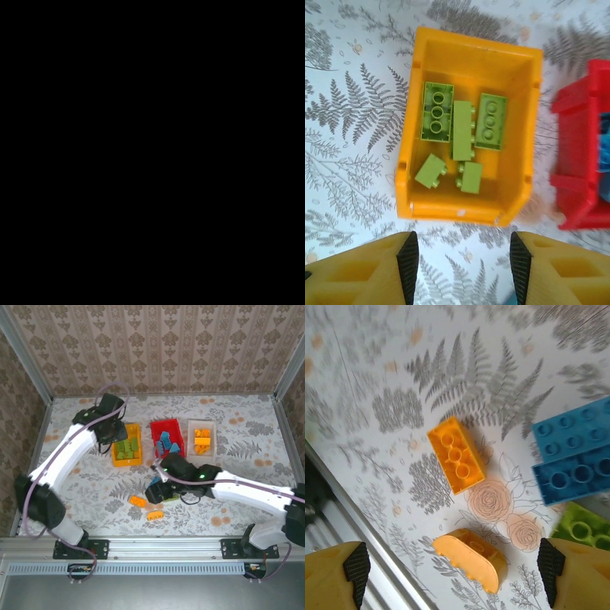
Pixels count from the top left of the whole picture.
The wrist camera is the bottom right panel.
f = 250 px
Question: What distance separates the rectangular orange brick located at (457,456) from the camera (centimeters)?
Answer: 22.1 cm

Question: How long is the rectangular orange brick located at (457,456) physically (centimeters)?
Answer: 6.3 cm

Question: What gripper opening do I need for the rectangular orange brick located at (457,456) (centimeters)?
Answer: 3.5 cm

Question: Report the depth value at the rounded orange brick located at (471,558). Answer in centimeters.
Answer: 19.4 cm

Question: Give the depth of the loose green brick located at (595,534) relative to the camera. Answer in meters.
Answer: 0.172 m

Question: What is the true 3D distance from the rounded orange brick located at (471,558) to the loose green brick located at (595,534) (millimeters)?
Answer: 91 mm

